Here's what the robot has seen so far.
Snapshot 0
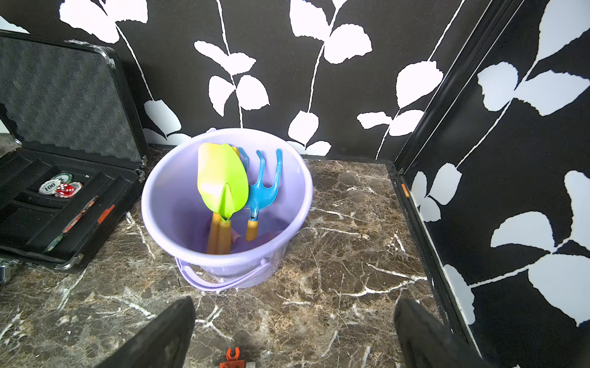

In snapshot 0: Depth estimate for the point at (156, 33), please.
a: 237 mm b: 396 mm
b
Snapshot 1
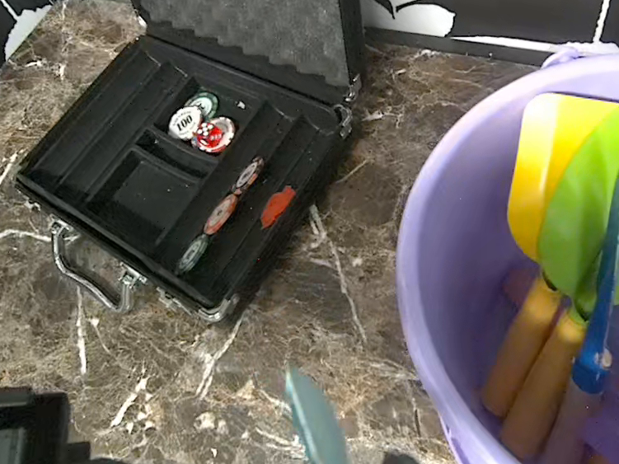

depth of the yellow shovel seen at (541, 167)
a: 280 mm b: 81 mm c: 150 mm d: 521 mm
a
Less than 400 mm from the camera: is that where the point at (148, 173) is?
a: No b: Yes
a
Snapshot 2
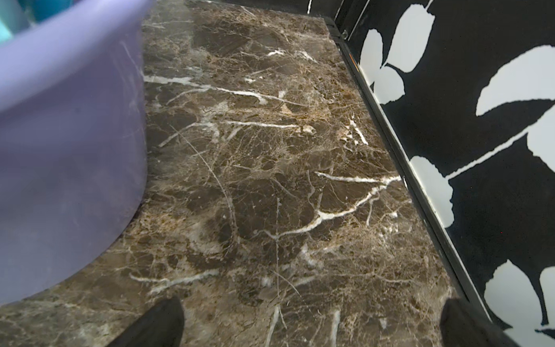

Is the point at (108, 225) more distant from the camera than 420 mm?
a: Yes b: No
b
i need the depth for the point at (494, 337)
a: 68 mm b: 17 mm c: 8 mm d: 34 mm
a
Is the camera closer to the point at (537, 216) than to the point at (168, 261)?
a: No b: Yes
a
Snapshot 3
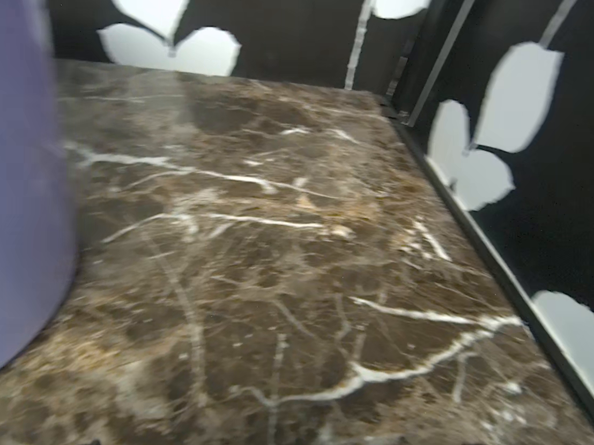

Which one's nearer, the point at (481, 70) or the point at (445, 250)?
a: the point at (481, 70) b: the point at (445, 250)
b
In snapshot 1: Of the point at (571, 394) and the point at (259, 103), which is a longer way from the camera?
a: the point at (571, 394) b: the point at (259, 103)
b
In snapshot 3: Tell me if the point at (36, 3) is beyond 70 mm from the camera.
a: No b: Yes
b
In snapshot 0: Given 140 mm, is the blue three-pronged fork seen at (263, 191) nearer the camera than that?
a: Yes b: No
b
